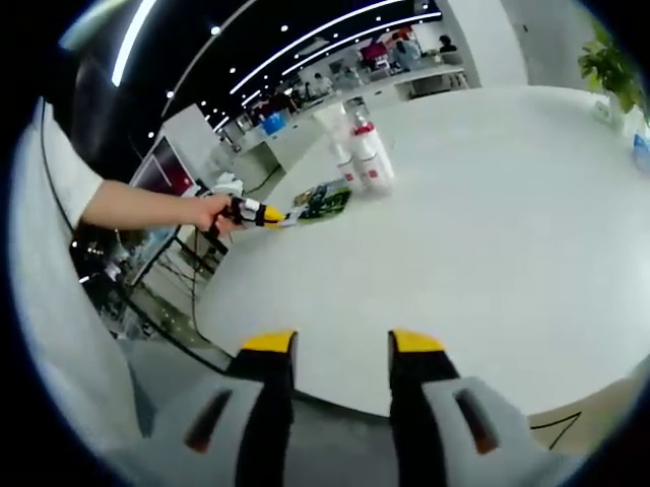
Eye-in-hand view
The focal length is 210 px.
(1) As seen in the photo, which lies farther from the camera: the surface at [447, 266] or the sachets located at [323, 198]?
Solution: sachets located at [323, 198]
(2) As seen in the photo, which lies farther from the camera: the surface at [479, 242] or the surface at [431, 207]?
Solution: surface at [431, 207]
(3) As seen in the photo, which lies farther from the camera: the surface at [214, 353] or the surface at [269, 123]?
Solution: surface at [269, 123]
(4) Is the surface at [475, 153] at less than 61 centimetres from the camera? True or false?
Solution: true
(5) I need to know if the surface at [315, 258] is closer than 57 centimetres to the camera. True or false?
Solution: true
